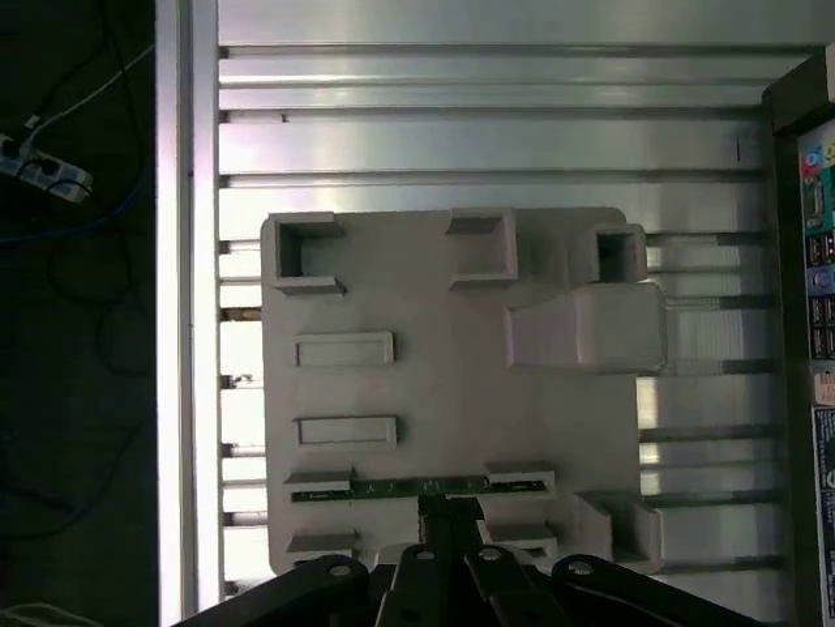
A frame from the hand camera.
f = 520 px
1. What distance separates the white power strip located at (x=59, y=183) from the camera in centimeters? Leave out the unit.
110.8
